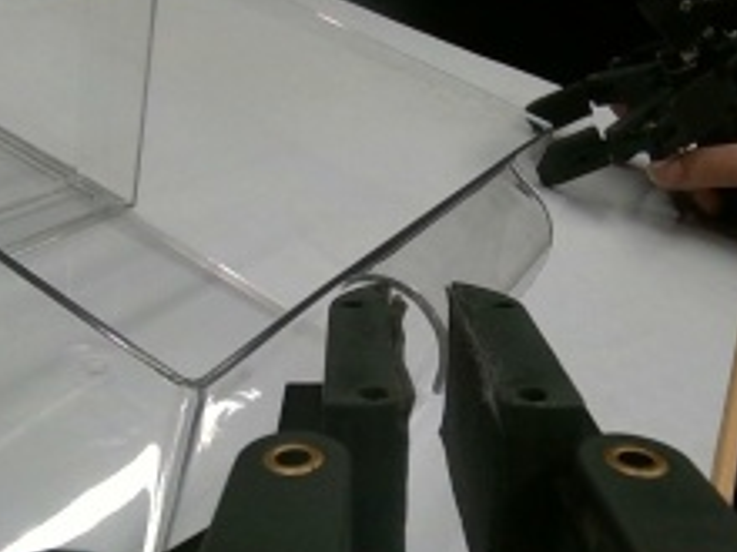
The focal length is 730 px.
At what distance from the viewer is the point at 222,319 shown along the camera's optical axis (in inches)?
10.08

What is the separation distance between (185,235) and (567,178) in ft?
0.775

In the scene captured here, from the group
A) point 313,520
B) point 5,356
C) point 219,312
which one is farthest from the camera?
point 219,312

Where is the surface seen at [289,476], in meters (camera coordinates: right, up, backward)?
(-0.007, -0.019, -0.067)

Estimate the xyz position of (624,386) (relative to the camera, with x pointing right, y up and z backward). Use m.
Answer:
(0.100, -0.043, -0.285)

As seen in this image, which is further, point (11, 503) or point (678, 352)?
point (678, 352)

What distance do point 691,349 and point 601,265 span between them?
6.5 cm

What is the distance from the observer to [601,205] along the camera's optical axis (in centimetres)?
43.8

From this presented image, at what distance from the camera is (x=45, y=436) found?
19.4cm

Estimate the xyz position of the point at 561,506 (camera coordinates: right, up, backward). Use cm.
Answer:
(2.0, -2.4, -7.6)

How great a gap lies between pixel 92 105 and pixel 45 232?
50 mm

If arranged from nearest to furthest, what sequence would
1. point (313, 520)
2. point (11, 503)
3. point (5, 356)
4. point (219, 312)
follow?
point (313, 520), point (11, 503), point (5, 356), point (219, 312)

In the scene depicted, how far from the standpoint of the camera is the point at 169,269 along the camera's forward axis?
0.271m

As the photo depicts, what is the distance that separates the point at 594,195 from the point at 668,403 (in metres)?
0.194

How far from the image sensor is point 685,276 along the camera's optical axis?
385mm

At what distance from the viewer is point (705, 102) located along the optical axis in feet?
1.294

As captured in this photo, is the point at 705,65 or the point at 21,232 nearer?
the point at 21,232

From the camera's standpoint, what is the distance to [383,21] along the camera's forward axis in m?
0.669

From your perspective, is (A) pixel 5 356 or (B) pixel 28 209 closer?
(A) pixel 5 356

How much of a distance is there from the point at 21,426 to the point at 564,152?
1.051ft

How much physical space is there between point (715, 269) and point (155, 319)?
308 millimetres

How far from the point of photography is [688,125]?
395 millimetres

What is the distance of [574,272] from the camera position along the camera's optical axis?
1.161 ft
